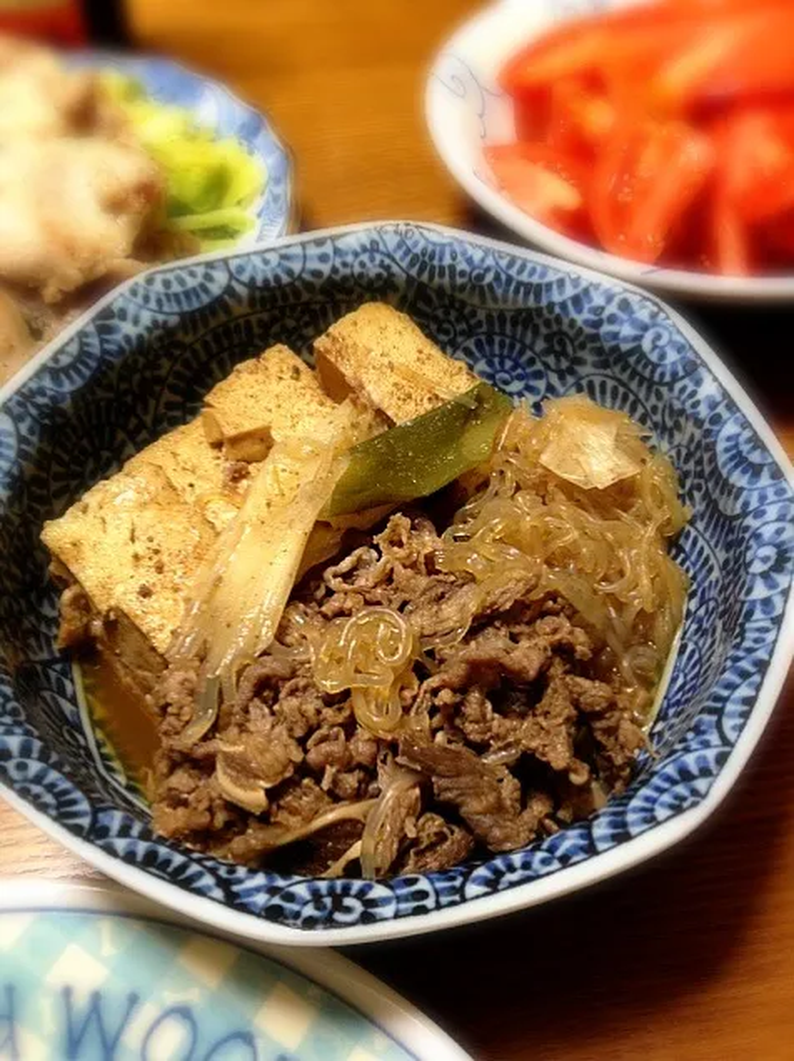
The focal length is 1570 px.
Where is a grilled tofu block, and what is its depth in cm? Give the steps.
Position in the image: (134, 549)
Edges: (105, 479), (164, 654)
Apparent size = sqrt((164 - 105)^2 + (654 - 479)^2) = 185 px
Real size: about 3.6 cm
Depth = focal length * real size / apparent size = 1570 * 3.6 / 185 = 30.6 cm
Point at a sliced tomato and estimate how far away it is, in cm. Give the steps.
Position in the image: (648, 186)
Edges: (611, 251), (681, 122)
Apparent size = sqrt((681 - 611)^2 + (251 - 122)^2) = 147 px
Real size: about 3.7 cm
Depth = focal length * real size / apparent size = 1570 * 3.7 / 147 = 39.5 cm
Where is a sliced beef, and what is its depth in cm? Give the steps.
Position in the image: (457, 739)
Edges: (157, 769), (613, 684)
Apparent size = sqrt((613 - 157)^2 + (769 - 684)^2) = 464 px
Real size: about 8.2 cm
Depth = focal length * real size / apparent size = 1570 * 8.2 / 464 = 27.7 cm
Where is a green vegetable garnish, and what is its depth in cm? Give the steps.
Position in the image: (421, 452)
Edges: (326, 509), (511, 402)
Apparent size = sqrt((511 - 326)^2 + (509 - 402)^2) = 214 px
Real size: about 4.2 cm
Depth = focal length * real size / apparent size = 1570 * 4.2 / 214 = 30.8 cm
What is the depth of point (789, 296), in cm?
35.9
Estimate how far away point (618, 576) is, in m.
0.303
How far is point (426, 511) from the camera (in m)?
0.315
